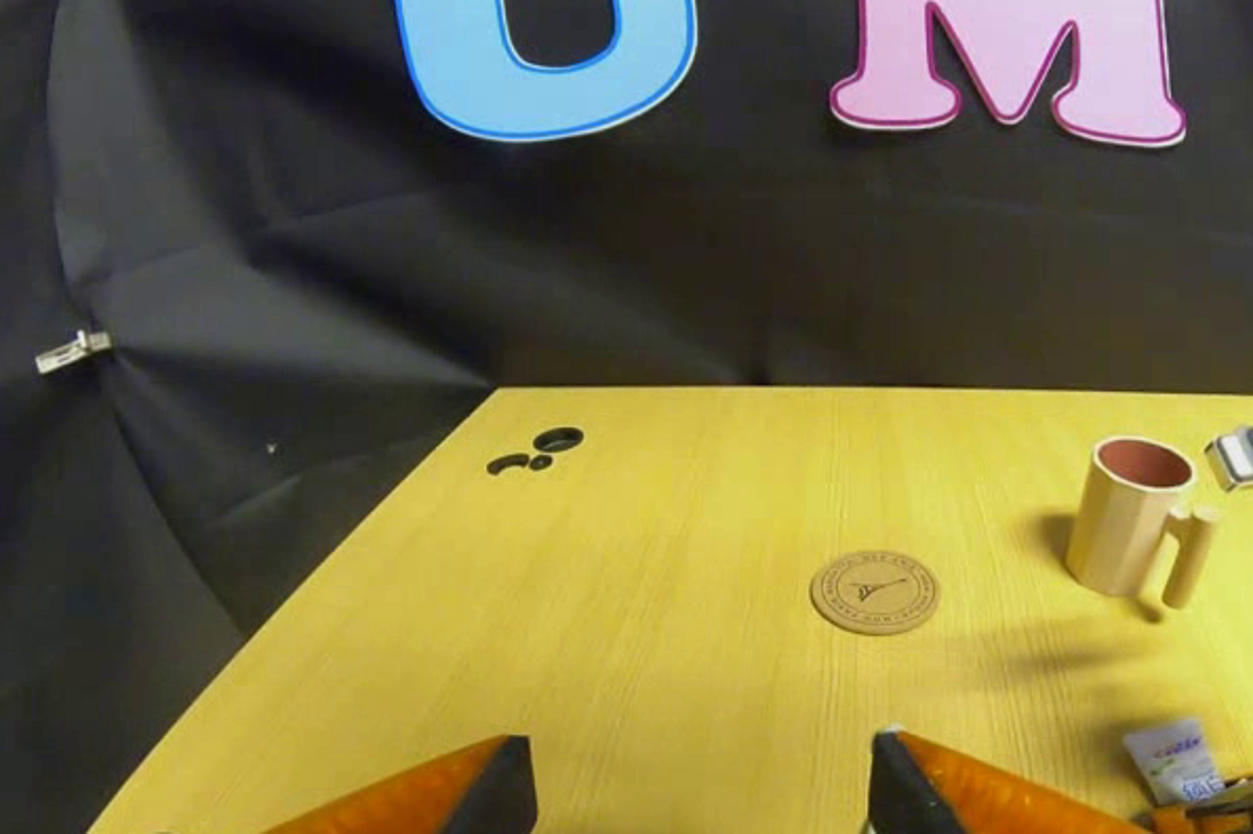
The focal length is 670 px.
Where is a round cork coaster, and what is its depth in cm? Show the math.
Position in the image: (879, 588)
Endpoints: (811, 592), (938, 592)
Span in the image = 938 - 811 = 127 px
True span: about 8.9 cm
Depth = focal length * true span / span in the image = 670 * 8.9 / 127 = 47.0 cm
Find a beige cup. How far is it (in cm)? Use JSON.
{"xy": [1140, 510], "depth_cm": 37.3}
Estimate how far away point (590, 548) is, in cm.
51.8
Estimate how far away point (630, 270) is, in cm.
65.9
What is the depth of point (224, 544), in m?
0.69
